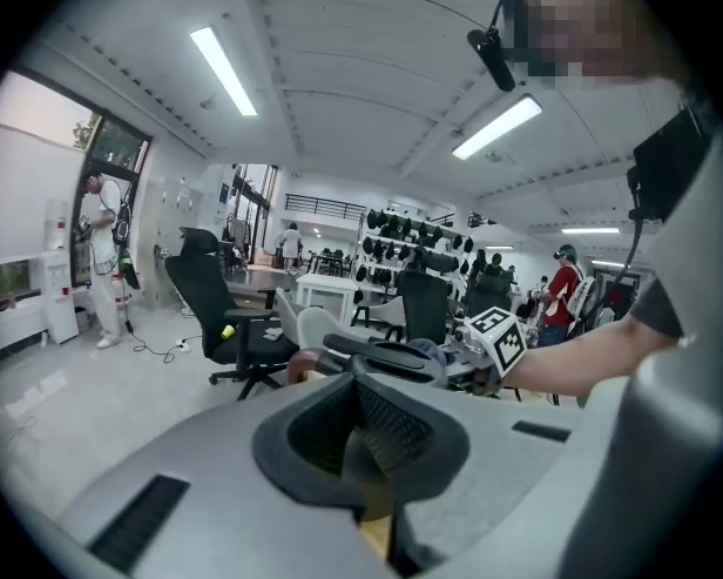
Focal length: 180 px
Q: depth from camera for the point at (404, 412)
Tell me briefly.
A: 0.069 metres.
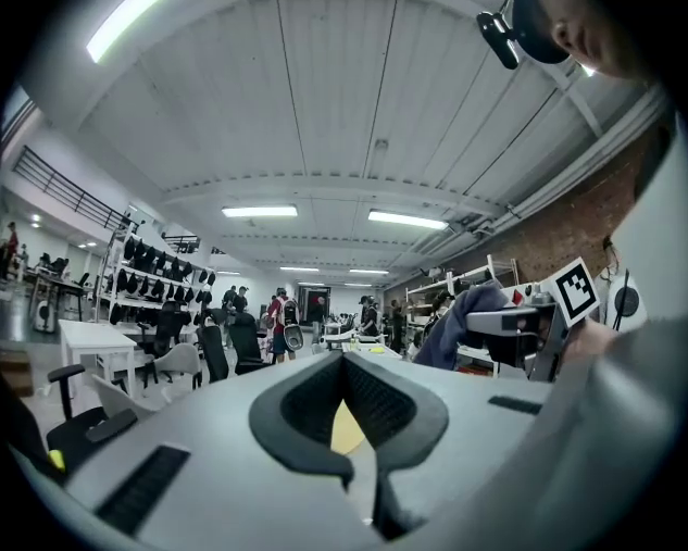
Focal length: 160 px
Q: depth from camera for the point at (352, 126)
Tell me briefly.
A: 1.269 metres.
